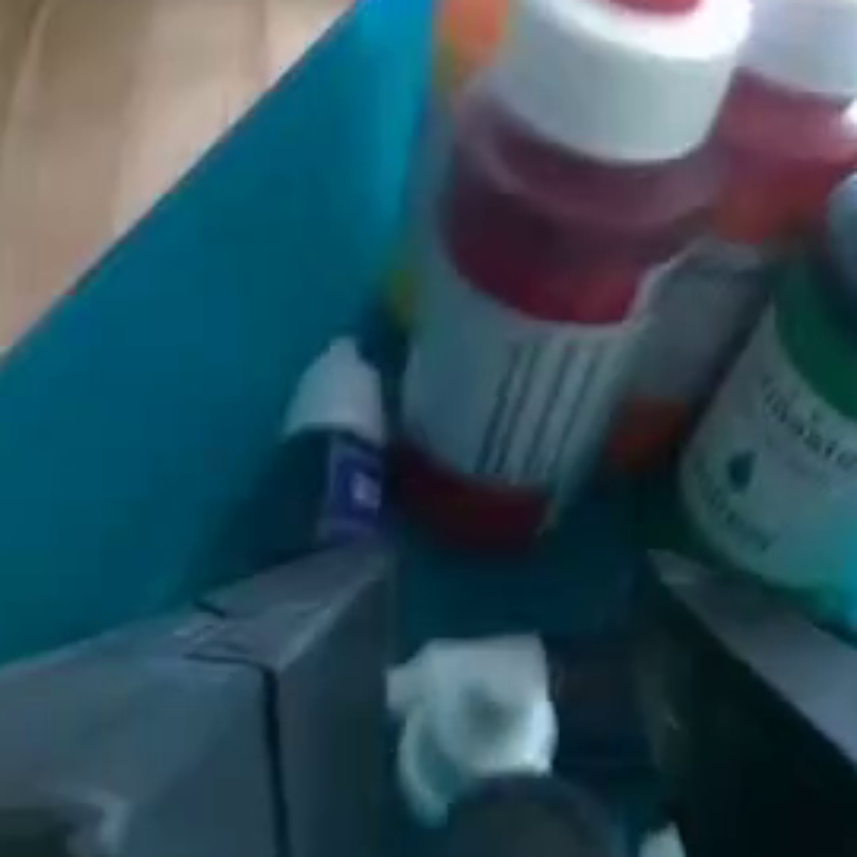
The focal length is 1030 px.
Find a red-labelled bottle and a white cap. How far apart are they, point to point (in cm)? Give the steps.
Red-labelled bottle: at (579, 188), depth ≈ 12.3 cm
White cap: at (607, 77), depth ≈ 11.4 cm
Offset across the image ≈ 1.1 cm
Depth offset = 12.3 − 11.4 = 0.9 cm
Distance = √(offset across the image² + depth offset²) = √(1.1² + 0.9²) = 1.4 cm
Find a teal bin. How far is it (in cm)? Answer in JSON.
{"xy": [30, 534], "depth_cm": 11.7}
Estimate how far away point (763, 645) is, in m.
0.079
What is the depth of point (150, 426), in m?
0.137
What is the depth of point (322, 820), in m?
0.071
